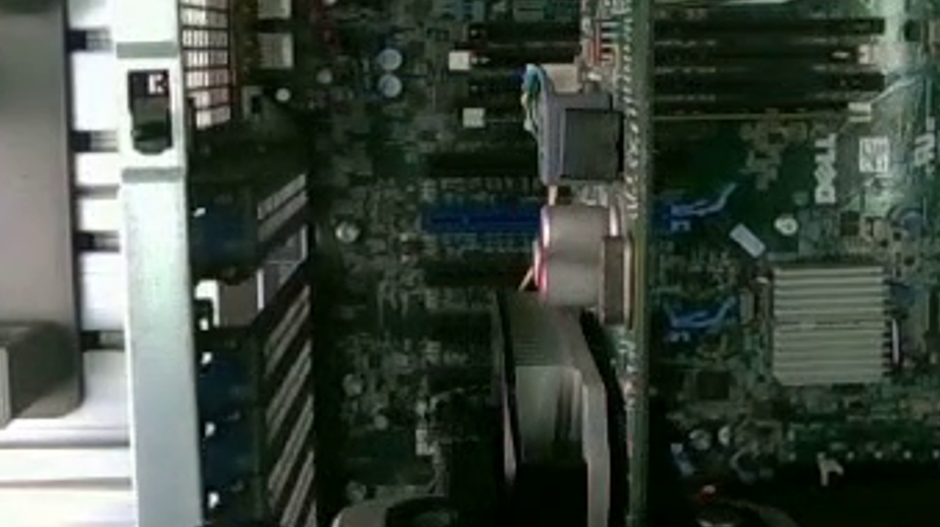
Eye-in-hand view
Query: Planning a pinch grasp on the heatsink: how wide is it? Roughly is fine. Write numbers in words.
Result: Four centimetres
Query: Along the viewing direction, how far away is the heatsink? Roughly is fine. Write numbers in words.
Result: Forty-one centimetres
